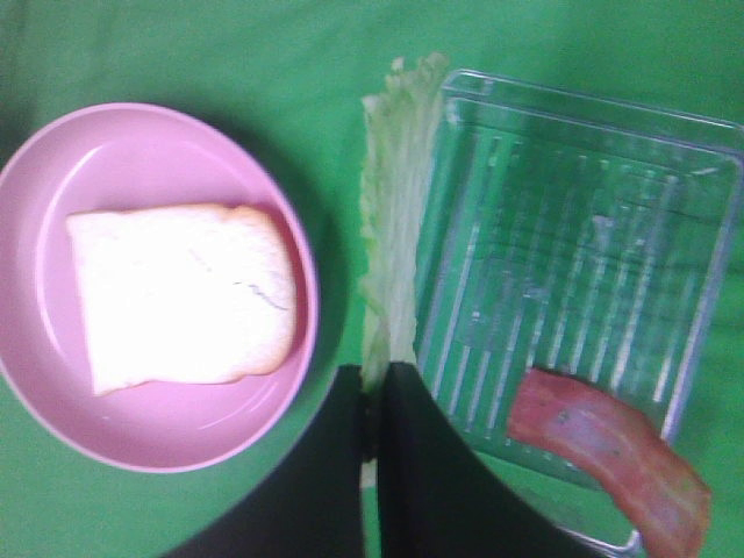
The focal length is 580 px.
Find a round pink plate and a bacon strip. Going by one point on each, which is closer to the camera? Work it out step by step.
Round pink plate: at (120, 156), depth ≈ 34.0 cm
Bacon strip: at (559, 415), depth ≈ 30.3 cm
Compare the depths: 30.3 < 34.0
Closer to the camera: bacon strip
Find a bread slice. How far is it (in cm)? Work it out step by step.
Pixel: (187, 290)
Edges: (176, 206), (193, 383)
Apparent size = √((193 - 176)² + (383 - 206)²) = 178 px
Real size ≈ 9.9 cm
Depth = focal length × real size / apparent size = 580 × 9.9 / 178 = 32.3 cm
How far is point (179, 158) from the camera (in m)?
0.331
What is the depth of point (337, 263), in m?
0.327
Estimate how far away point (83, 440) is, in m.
0.343
